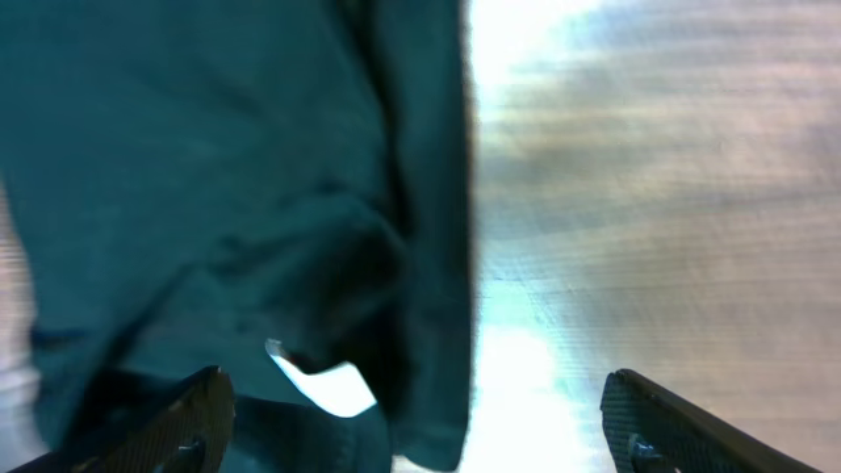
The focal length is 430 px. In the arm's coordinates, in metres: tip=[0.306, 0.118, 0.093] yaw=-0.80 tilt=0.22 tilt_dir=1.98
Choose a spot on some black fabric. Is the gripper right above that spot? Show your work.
Black fabric: at (231, 130)
Where the gripper would land: (465, 235)
Offset right in the image ≈ -0.106 m
Offset up in the image ≈ 0.043 m
Image right, in the arm's axes = (cos(yaw), sin(yaw)) = (cos(-0.80), sin(-0.80)) = (0.697, -0.717)
Image up, in the arm's axes = (-sin(yaw), cos(yaw)) = (0.717, 0.697)
Move = offset right · image right + offset up · image up = -0.106 · (0.697, -0.717) + 0.043 · (0.717, 0.697) = (-0.043, 0.106) m
Goal = tip + move = (0.306, 0.118) + (-0.043, 0.106) = (0.263, 0.224) m
Distance to move = √((-0.043)² + 0.106²) = 0.114 m
Lined up (within 0.02 m)? 0.114 ≥ 0.02, so no
